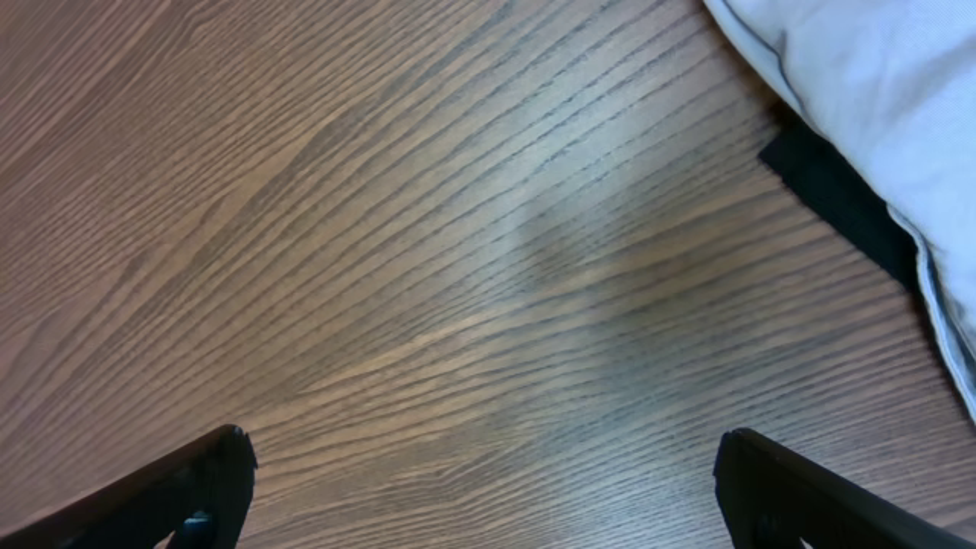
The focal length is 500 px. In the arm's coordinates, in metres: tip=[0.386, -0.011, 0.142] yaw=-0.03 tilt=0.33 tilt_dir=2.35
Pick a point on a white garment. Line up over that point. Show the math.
White garment: pixel (865, 61)
Where the gripper would land: (561, 284)
Offset right in the picture ~ 0.096 m
Offset up in the picture ~ 0.089 m
Picture right, in the arm's axes = (cos(yaw), sin(yaw)) = (cos(-0.03), sin(-0.03)) = (1.000, -0.030)
Picture up, in the arm's axes = (-sin(yaw), cos(yaw)) = (0.030, 1.000)
Move = offset right * picture right + offset up * picture up = 0.096 * (1.000, -0.030) + 0.089 * (0.030, 1.000) = (0.099, 0.086) m
Target = tip + move = (0.386, -0.011) + (0.099, 0.086) = (0.485, 0.075) m
Length of the move = sqrt(0.099**2 + 0.086**2) = 0.131 m
Lined up before the move (within 0.02 m)? 0.131 >= 0.02, so no
